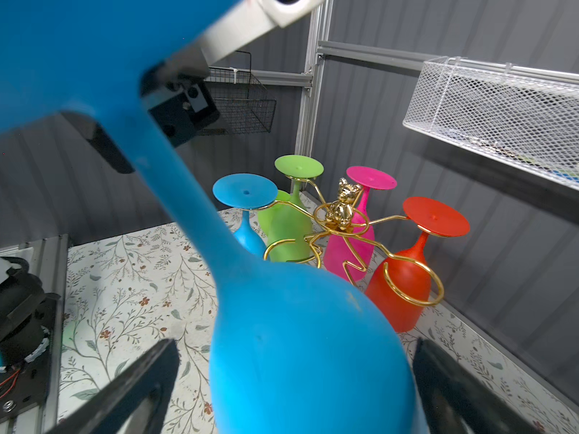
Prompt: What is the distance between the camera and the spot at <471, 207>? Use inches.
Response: Somewhere near 20.3 inches.

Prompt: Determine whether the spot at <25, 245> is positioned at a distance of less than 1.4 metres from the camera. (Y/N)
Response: Y

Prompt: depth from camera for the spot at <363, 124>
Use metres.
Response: It's about 0.698 metres away.

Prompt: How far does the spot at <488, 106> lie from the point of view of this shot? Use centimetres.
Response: Looks like 37.3 centimetres.

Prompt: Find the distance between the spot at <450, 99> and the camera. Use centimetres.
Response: The camera is 39.6 centimetres from the spot at <450, 99>.

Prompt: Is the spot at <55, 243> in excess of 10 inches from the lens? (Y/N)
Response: Y

